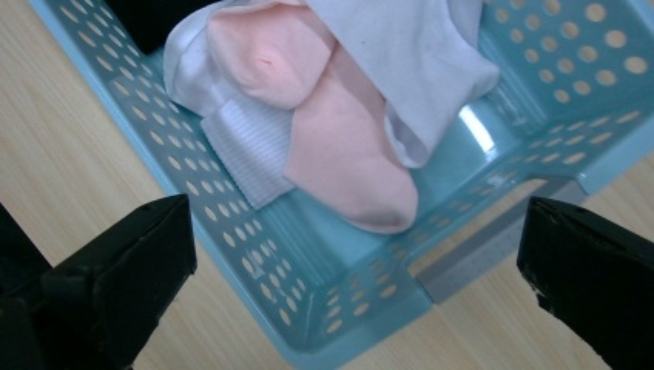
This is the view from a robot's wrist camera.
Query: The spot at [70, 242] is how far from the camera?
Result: 0.233 meters.
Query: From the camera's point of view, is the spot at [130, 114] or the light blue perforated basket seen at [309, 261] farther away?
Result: The light blue perforated basket seen at [309, 261].
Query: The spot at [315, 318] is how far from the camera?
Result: 0.176 meters.
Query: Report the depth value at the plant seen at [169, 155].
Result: Not in the image.
